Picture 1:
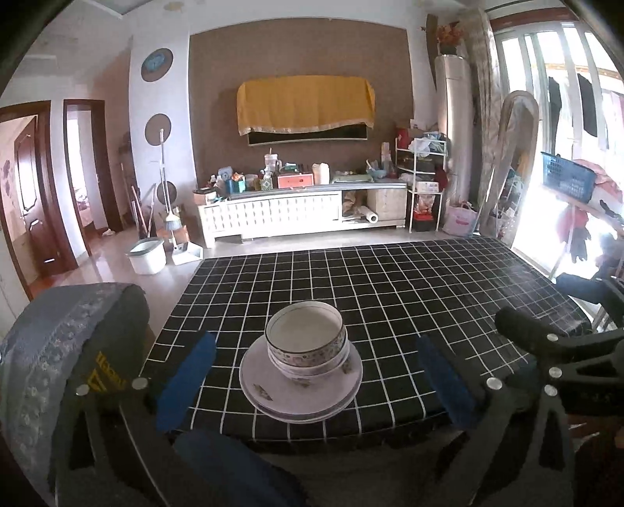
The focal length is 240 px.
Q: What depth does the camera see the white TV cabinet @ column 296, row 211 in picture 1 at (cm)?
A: 190 centimeters.
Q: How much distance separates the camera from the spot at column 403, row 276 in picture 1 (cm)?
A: 64 centimeters.
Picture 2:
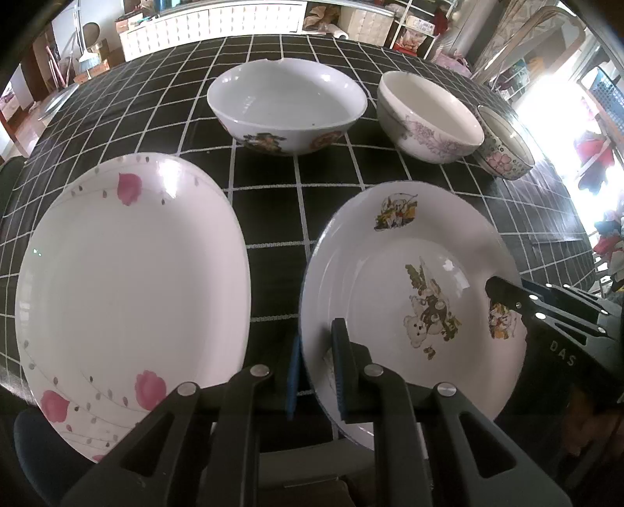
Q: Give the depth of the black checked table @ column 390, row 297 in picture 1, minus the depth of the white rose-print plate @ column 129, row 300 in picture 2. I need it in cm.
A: 45 centimeters.
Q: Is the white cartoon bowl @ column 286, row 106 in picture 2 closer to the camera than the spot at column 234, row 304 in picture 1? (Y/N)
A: Y.
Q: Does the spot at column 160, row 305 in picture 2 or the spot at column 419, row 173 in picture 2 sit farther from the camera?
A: The spot at column 419, row 173 in picture 2.
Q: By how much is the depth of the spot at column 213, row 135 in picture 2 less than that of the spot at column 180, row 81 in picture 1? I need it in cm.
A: 129 centimeters.
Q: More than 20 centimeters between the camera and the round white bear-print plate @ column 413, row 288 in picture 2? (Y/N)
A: N.
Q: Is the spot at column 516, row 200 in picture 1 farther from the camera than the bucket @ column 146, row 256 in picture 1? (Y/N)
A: Y.
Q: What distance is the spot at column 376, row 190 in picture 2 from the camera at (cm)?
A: 14 centimeters.
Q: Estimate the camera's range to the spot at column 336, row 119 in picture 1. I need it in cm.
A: 182 centimeters.
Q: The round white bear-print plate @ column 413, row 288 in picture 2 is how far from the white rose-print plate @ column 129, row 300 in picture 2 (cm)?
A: 18 centimeters.
